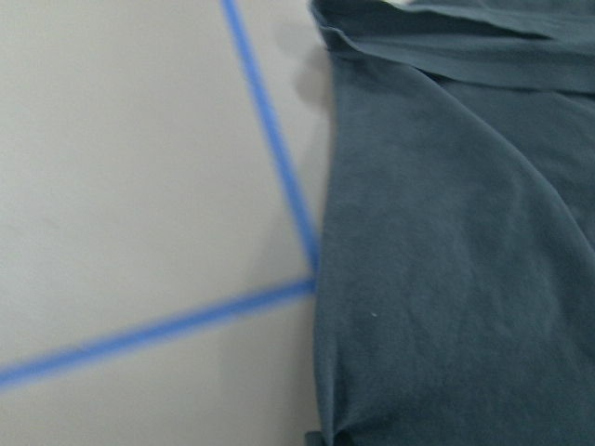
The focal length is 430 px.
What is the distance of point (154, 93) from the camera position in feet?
0.96

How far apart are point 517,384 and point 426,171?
0.12 m

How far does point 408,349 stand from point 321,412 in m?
0.05

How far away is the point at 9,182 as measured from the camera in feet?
0.88

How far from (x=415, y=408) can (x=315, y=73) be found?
8.33 inches

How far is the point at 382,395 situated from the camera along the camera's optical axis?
0.668 ft

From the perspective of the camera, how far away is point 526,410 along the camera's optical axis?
20.7 centimetres

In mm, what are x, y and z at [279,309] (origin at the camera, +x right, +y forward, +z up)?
(-10, 227, -44)

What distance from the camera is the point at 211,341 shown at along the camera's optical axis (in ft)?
0.73

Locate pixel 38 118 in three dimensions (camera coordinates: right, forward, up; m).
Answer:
(-0.174, 0.288, 0.072)

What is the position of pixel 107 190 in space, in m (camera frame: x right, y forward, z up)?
(-0.116, 0.263, 0.022)

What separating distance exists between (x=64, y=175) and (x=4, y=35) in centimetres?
14.6

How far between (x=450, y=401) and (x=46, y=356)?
0.20 m

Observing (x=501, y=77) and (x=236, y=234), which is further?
(x=501, y=77)

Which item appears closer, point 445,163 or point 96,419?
point 96,419

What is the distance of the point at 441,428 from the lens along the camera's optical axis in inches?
8.00

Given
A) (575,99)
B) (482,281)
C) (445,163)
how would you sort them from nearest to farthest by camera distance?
(482,281) < (445,163) < (575,99)

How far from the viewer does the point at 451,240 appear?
0.24 m

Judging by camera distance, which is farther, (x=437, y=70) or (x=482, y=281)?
(x=437, y=70)

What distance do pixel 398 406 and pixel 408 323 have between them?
3.9 cm

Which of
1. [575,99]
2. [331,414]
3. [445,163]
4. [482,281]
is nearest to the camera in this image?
[331,414]

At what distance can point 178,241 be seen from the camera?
0.25m

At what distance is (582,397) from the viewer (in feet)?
0.68
